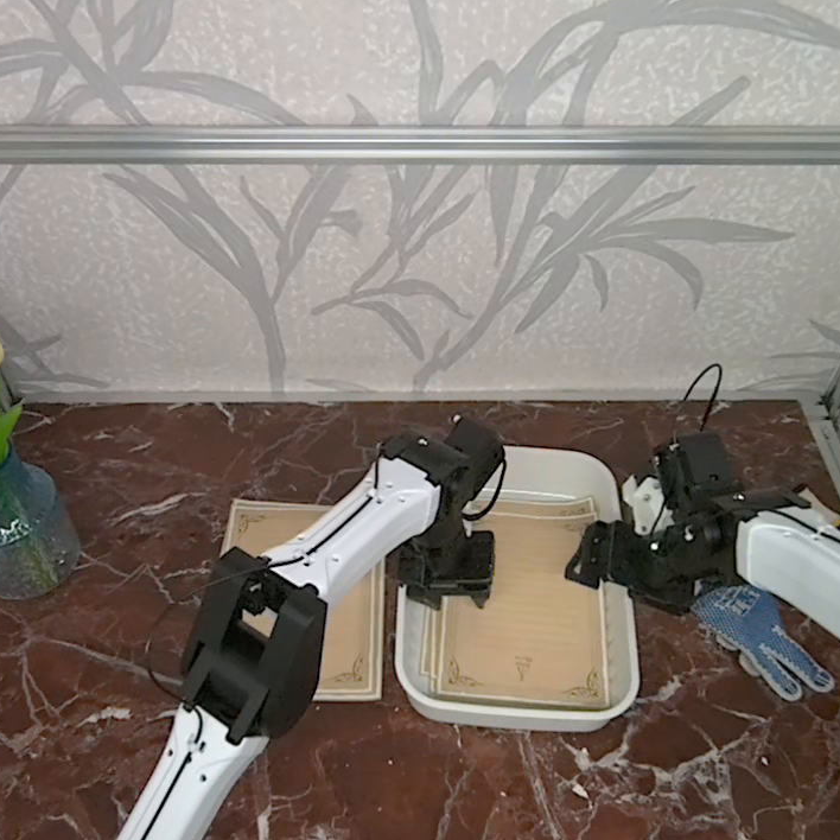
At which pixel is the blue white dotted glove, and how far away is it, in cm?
(739, 619), 99.0 cm
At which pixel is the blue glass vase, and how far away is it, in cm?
(11, 532), 94.6 cm
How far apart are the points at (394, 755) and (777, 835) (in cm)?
38.5
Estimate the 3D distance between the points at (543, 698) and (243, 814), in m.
0.34
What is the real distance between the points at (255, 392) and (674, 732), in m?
0.72
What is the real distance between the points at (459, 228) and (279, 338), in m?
0.29
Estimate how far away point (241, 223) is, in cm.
106.6
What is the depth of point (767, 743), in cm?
91.6
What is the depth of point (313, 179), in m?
1.02
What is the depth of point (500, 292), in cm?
114.5
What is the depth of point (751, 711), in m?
0.94
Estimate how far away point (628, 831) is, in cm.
85.9
